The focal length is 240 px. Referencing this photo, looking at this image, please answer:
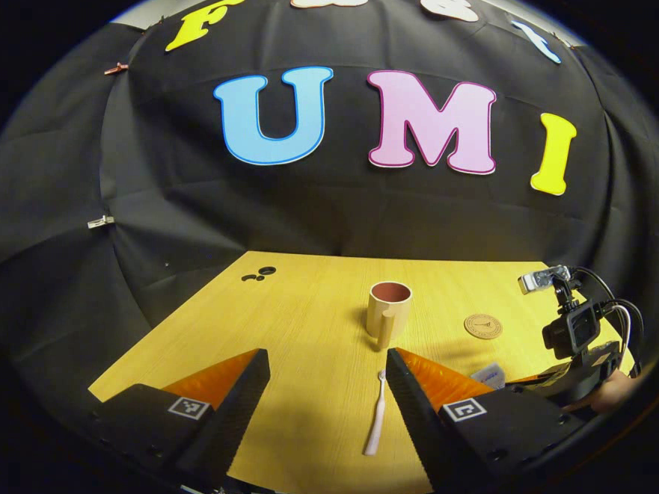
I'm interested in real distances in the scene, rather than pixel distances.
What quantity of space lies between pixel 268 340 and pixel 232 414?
36.0cm

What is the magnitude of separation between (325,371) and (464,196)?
1.948ft

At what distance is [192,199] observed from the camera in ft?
2.165

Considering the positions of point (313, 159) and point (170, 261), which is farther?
point (170, 261)

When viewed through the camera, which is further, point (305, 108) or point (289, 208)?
point (289, 208)

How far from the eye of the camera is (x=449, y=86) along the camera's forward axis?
414 mm

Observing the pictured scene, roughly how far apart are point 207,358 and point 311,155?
572 mm

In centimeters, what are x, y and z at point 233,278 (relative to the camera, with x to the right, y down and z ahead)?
(-27.4, 10.1, 63.7)

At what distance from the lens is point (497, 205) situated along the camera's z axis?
570 mm

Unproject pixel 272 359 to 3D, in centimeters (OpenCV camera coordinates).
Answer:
(-9.8, 22.2, 36.5)

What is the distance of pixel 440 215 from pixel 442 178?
123mm

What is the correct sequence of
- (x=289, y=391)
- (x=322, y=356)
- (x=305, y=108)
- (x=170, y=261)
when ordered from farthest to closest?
(x=170, y=261) → (x=305, y=108) → (x=322, y=356) → (x=289, y=391)

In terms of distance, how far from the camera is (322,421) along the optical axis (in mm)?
247

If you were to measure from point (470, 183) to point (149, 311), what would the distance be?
1.104 meters

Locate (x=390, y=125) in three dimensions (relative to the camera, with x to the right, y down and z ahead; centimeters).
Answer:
(14.8, -33.8, 50.3)

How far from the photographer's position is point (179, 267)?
70.7 centimetres

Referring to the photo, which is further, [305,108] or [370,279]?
[370,279]

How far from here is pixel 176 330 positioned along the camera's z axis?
405 mm

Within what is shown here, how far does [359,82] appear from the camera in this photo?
0.453 metres

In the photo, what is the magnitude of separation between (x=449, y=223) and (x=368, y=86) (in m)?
0.479

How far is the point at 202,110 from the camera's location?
0.508 m

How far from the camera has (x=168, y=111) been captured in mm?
505

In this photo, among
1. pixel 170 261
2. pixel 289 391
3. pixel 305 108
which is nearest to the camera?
pixel 289 391
